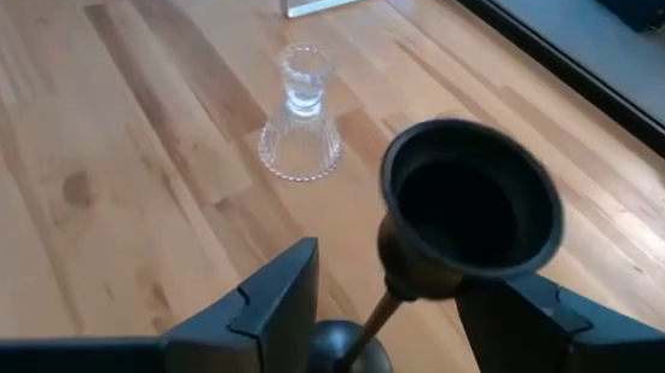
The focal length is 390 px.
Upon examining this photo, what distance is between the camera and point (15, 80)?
1.143 feet

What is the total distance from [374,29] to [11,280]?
39.9 cm

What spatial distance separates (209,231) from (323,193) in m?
0.088

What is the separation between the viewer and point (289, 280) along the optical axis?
0.077 metres

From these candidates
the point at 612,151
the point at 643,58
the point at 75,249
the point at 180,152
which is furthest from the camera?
the point at 643,58

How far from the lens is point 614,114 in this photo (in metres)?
0.402

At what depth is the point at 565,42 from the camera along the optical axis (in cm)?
215.7

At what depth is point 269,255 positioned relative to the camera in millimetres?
274

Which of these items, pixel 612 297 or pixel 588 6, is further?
pixel 588 6

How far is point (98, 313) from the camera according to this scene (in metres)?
0.242

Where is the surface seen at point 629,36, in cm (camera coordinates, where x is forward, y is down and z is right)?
(226.5, -91.7, 181.4)

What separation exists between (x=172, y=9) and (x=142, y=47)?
73 millimetres

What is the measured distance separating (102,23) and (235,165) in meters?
0.233

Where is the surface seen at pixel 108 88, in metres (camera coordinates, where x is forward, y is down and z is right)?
(0.353, -0.086, -0.196)

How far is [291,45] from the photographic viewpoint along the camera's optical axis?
41.7 cm

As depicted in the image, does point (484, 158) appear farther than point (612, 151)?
No

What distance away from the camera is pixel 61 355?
35 millimetres

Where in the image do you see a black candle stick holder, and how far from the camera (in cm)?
[468,210], 8.6 cm
